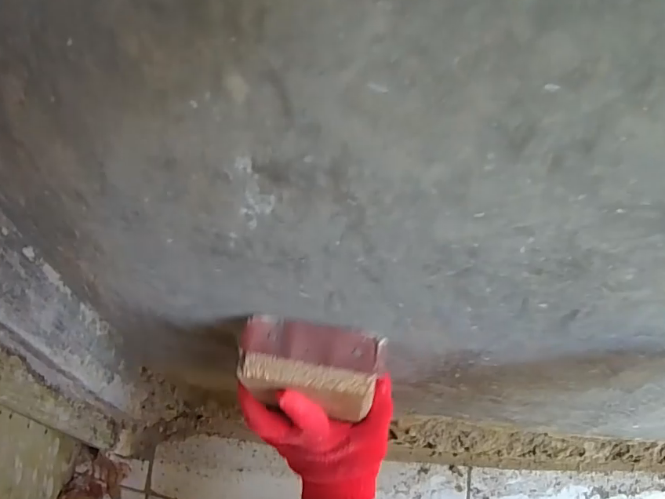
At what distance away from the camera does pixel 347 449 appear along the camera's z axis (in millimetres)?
356

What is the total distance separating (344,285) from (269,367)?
83 mm

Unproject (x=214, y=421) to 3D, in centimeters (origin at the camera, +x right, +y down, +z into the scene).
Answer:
(-14.6, 20.5, 54.6)

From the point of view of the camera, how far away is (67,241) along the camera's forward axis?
0.901 feet

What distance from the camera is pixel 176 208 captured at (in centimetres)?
22.2

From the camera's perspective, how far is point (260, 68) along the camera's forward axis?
0.146m

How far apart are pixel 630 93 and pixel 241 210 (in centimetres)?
16.5

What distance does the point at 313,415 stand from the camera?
1.061 ft

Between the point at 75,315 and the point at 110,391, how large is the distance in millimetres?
113

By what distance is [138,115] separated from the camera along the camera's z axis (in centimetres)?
17.3

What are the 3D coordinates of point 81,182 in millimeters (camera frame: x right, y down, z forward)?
(-126, -35, 217)

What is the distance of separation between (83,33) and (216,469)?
1.708ft

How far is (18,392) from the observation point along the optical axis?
0.316 metres

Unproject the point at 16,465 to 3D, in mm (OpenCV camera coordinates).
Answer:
(-344, 218, 393)

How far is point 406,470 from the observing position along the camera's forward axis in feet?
1.749

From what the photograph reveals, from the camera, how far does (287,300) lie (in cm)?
28.7

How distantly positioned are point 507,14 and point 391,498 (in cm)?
53.9
